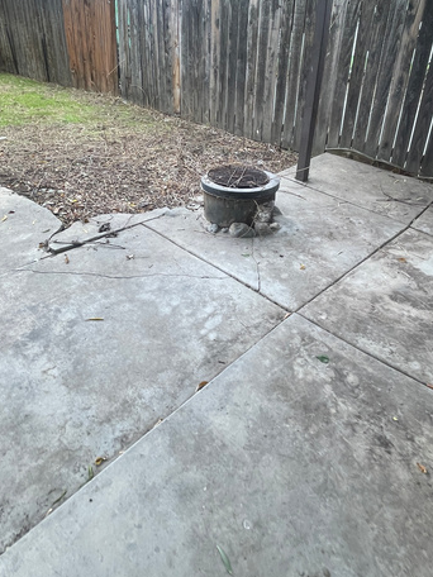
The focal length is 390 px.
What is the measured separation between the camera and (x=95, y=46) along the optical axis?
6.47 meters

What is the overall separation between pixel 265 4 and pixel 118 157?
2.33 meters

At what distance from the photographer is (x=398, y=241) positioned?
107 inches

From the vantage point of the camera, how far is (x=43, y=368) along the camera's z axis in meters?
1.79

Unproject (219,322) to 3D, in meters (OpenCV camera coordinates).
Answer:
(0.03, 0.15, 2.02)

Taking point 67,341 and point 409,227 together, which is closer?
point 67,341

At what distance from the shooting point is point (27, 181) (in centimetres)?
353

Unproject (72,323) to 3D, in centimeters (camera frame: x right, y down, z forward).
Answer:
(-68, 14, 202)

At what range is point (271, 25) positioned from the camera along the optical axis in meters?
3.92

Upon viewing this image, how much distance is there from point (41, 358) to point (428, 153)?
12.1ft

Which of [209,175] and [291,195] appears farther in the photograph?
[291,195]

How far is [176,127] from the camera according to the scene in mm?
5262

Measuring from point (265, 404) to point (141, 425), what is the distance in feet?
1.54

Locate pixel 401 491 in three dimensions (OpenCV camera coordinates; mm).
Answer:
(614, 648, 1342)

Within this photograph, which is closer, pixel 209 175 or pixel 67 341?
pixel 67 341

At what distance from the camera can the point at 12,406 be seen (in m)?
1.64

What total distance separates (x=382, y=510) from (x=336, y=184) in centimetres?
290

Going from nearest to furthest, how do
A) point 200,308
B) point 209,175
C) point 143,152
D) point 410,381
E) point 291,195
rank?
1. point 410,381
2. point 200,308
3. point 209,175
4. point 291,195
5. point 143,152

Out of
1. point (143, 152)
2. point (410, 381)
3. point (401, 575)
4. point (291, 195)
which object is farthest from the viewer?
point (143, 152)

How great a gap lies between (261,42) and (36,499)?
4.52 meters

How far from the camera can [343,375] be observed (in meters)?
1.74

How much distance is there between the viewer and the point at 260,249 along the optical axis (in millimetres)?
2594

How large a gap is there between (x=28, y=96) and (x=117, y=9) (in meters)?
2.13
